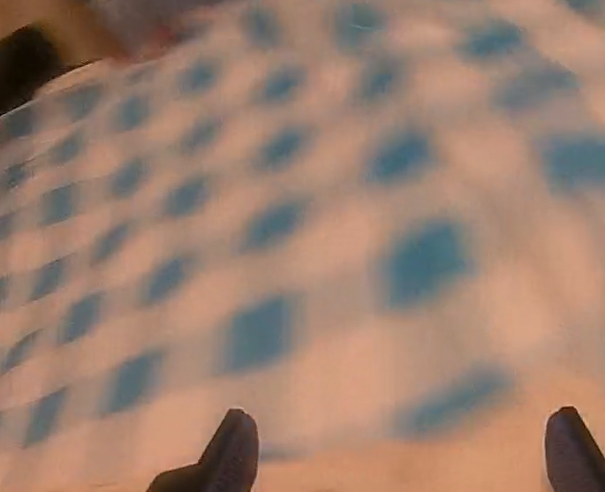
Estimate how far from the lens pixel (11, 437) is. Answer in inches. Just the number.
=> 16.8
Estimate how far from the lens pixel (209, 404) is. Answer in inches. Just the number.
=> 12.0
Estimate how far from the lens pixel (509, 170) is. Answer in inches. Just the number.
=> 12.1
Estimate how far from the lens pixel (86, 63) is. Answer in inches. Just the number.
=> 37.3
Estimate how far from the lens pixel (419, 369) is. Answer in inches. Just the number.
=> 9.4
Estimate how far from the lens pixel (269, 418) is. Answer in inches. Just the number.
=> 10.8
What's the distance from my viewpoint to pixel (145, 288) in inches? Just the number.
=> 18.2
